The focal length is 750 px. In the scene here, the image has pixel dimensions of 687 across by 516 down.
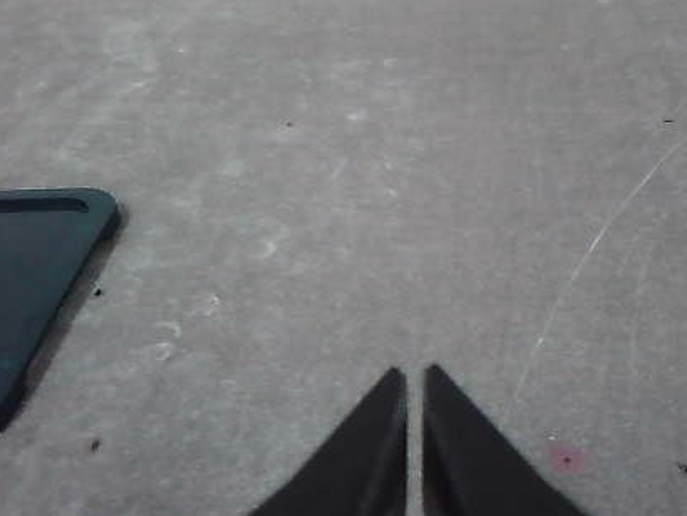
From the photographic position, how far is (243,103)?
1.564ft

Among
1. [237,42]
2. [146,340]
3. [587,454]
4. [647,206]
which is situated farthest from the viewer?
[237,42]

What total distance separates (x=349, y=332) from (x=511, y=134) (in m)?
0.181

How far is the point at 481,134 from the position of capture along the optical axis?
1.387 feet

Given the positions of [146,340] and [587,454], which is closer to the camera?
[587,454]

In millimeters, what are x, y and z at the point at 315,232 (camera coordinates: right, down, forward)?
(-13, -12, 357)

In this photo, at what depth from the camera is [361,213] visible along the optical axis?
1.207 feet

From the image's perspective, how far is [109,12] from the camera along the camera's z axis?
0.627m

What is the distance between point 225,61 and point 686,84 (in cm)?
31.0

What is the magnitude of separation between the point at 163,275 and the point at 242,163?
9.9 centimetres

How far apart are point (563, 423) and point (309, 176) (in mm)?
197

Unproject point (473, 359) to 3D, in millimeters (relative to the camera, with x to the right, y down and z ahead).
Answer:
(49, 38, 284)

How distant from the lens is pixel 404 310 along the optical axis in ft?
1.013

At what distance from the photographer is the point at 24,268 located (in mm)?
346

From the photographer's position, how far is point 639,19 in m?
0.553

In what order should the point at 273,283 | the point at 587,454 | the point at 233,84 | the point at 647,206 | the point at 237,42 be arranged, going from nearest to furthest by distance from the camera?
the point at 587,454 < the point at 273,283 < the point at 647,206 < the point at 233,84 < the point at 237,42

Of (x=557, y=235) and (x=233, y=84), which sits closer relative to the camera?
(x=557, y=235)

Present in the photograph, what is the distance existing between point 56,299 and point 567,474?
8.29 inches

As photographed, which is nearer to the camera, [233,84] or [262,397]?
[262,397]

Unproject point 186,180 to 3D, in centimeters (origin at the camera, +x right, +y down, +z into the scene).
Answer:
(-8.2, -4.1, 40.4)

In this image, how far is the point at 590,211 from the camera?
0.355 metres

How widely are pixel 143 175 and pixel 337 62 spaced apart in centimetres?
17.3

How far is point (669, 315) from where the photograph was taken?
29.4cm
